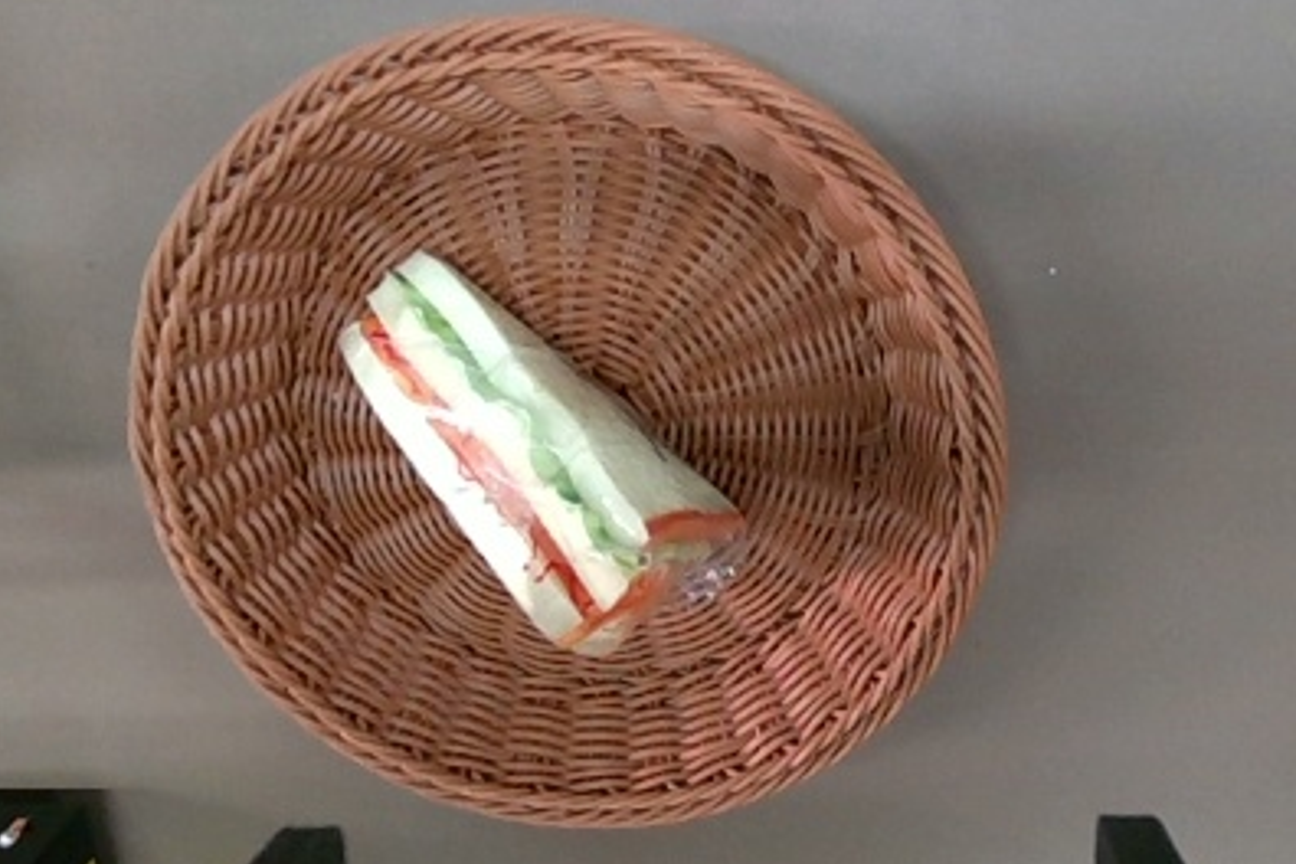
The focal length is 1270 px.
(1) At which pixel can you see the sandwich, and how far away, in millimetres? Return JSON.
Solution: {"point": [544, 450], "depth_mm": 386}
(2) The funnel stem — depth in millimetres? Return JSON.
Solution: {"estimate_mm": null}
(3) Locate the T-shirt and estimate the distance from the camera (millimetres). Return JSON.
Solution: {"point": null, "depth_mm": null}
